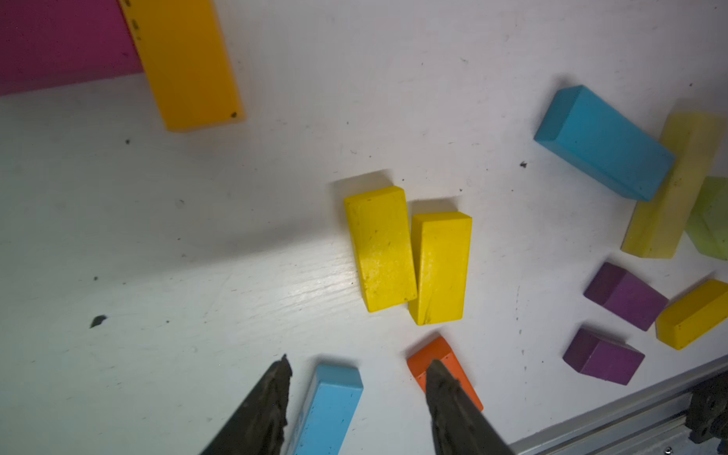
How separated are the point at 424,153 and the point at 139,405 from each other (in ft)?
0.681

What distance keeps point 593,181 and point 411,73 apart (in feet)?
0.459

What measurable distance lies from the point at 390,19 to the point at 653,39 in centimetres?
16.2

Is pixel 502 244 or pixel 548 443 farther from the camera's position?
pixel 548 443

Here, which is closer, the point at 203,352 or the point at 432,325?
the point at 203,352

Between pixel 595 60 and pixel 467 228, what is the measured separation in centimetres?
11.7

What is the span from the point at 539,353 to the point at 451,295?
0.371 ft

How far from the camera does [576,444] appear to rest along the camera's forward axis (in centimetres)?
25.4

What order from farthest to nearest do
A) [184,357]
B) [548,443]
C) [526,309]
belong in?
[548,443]
[526,309]
[184,357]

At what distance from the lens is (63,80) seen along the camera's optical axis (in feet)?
0.321

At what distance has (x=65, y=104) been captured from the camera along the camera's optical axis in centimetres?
10.5

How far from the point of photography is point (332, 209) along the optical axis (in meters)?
0.142

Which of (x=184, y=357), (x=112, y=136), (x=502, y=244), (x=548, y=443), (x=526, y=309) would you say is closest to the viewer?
(x=112, y=136)

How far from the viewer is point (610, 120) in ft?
0.485

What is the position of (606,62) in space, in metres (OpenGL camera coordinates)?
(0.140, 0.089, -0.154)

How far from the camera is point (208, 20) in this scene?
0.097m

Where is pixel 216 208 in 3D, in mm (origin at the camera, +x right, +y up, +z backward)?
(-73, 9, -128)

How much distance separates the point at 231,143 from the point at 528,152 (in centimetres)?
16.3

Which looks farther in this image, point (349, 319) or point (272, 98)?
point (349, 319)

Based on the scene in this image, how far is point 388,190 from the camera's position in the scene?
135 millimetres

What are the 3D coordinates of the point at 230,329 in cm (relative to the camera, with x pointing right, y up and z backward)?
(-7.5, -5.3, -14.7)

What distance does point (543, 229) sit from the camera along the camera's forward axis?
176 mm

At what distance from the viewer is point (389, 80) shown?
130 mm
